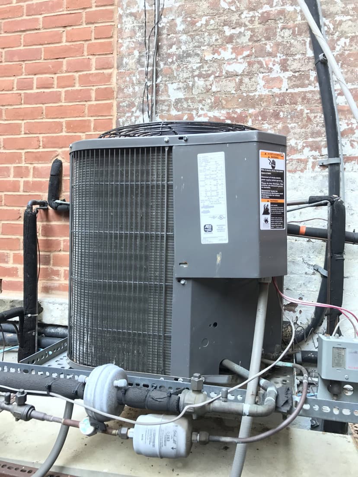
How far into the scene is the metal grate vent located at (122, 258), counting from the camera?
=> 5.2 ft
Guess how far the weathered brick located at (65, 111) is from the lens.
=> 7.8 ft
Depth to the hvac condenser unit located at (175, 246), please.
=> 5.1 ft
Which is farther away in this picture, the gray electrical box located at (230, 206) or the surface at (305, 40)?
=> the surface at (305, 40)
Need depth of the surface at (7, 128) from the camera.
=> 8.1 ft
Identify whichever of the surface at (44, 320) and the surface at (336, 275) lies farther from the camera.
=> the surface at (44, 320)
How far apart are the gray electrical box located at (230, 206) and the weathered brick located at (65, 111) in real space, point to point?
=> 4.1 ft
